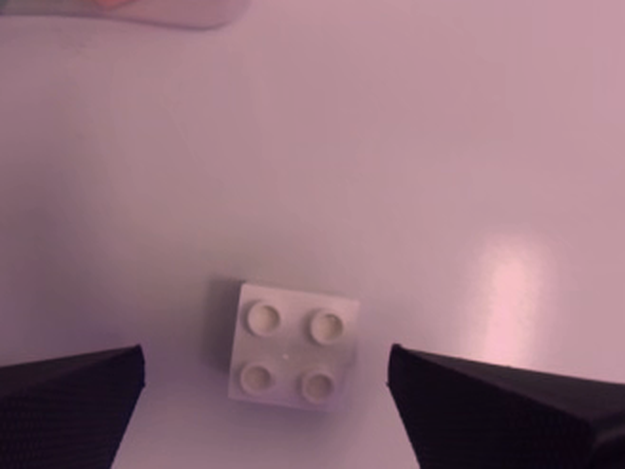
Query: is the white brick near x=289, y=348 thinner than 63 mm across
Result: Yes
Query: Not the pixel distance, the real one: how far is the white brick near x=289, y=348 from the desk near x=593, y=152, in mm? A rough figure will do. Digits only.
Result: 134
